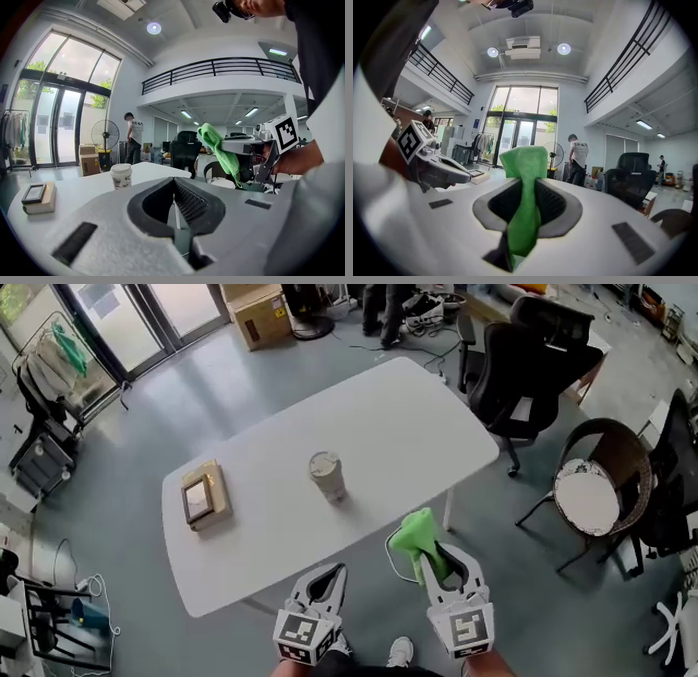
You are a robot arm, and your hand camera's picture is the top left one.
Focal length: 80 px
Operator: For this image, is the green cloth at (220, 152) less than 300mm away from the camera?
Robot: Yes
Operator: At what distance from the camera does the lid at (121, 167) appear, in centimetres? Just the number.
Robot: 27.6
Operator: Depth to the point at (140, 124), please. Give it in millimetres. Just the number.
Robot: 2138
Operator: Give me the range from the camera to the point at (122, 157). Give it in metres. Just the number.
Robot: 2.321
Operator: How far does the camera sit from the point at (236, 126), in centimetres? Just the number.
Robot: 491.9
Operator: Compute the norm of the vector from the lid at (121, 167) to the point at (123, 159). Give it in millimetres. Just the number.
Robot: 2534
